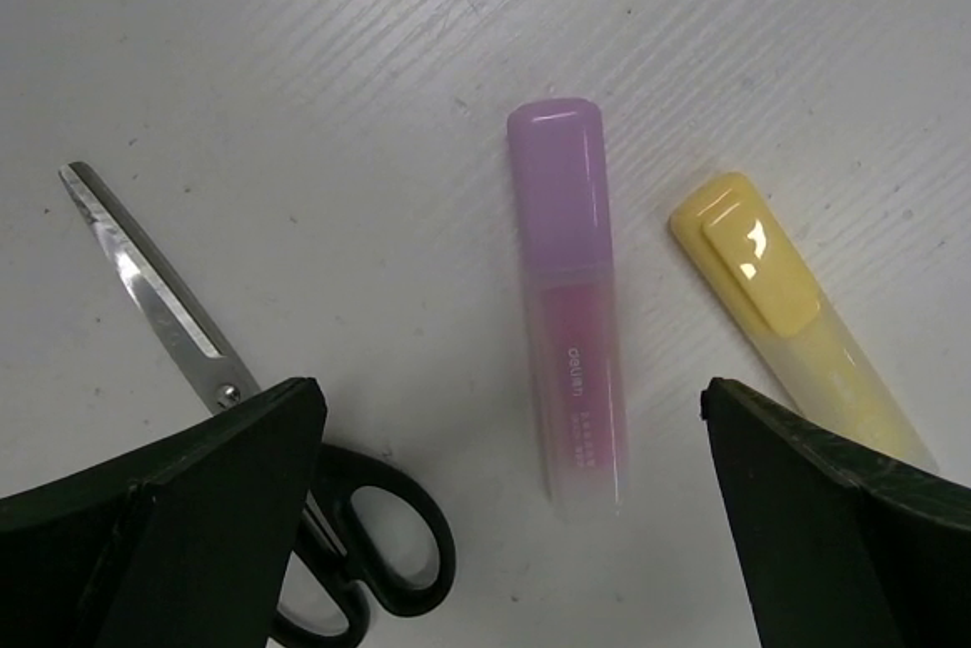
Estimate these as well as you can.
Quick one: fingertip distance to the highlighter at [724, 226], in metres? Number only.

0.070

